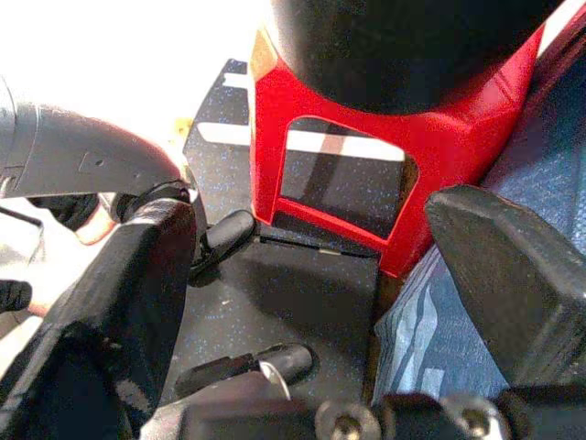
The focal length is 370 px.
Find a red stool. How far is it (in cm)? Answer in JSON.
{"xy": [454, 141], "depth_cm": 34.4}
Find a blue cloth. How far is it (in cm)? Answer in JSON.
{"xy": [434, 353], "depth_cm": 30.2}
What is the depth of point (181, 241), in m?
0.09
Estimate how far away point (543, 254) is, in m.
0.06
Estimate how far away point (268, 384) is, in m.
0.31
